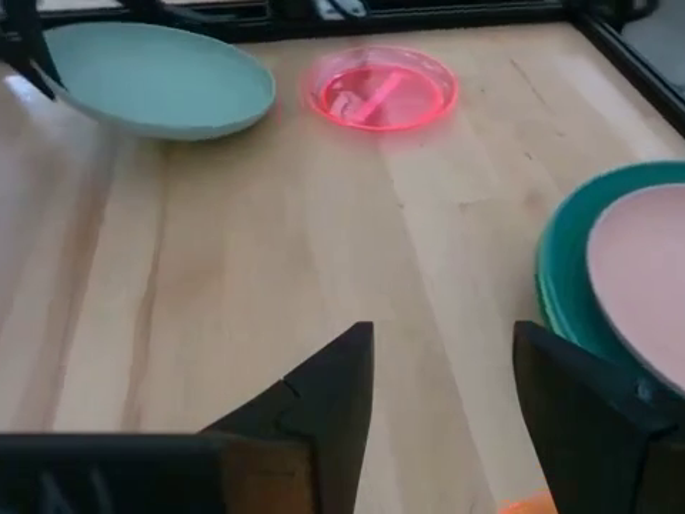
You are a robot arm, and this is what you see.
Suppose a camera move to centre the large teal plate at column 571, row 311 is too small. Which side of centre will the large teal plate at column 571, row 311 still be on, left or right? right
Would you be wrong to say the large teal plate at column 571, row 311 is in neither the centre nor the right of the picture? yes
